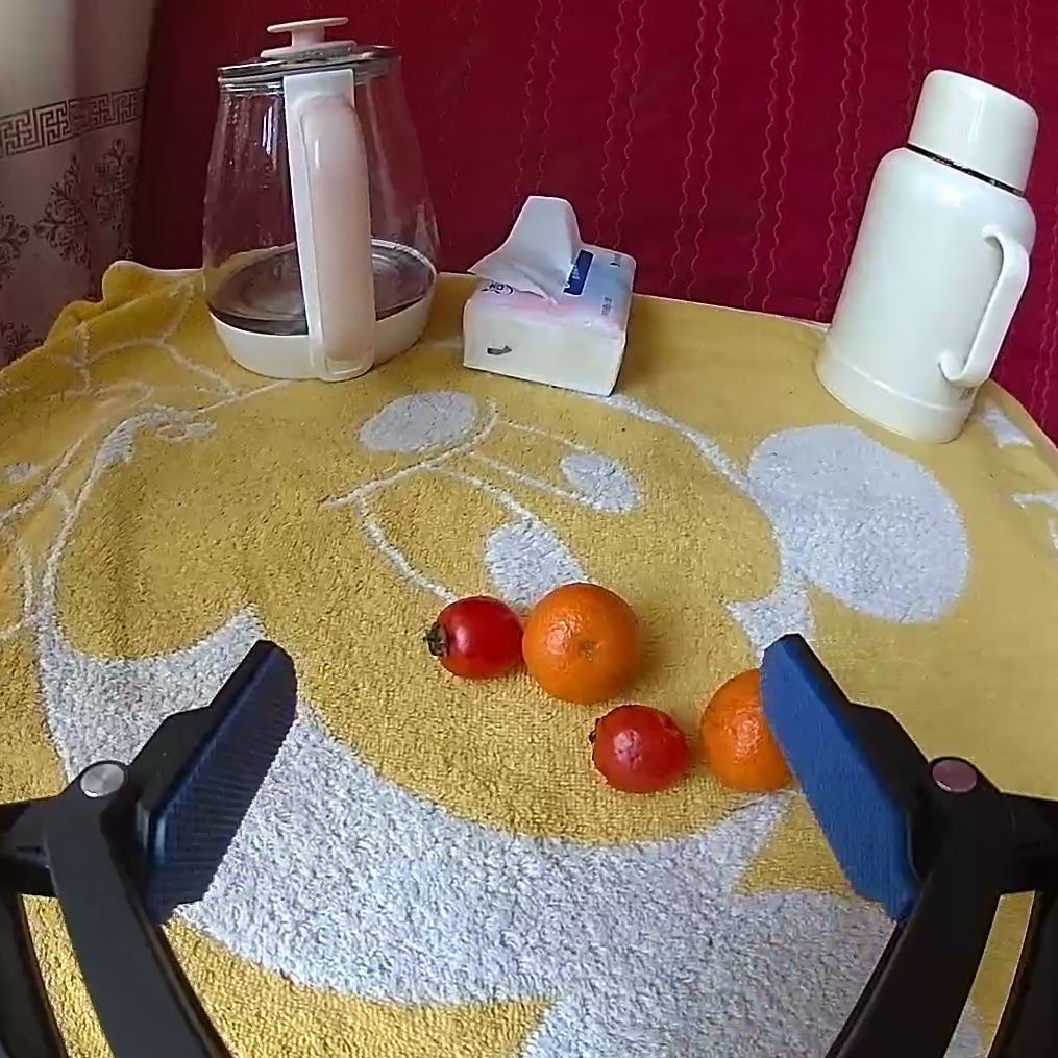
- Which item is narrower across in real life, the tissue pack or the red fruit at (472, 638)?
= red fruit
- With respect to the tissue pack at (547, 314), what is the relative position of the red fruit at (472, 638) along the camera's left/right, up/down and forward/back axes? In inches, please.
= left: 1.1, then down: 5.6, then back: 5.9
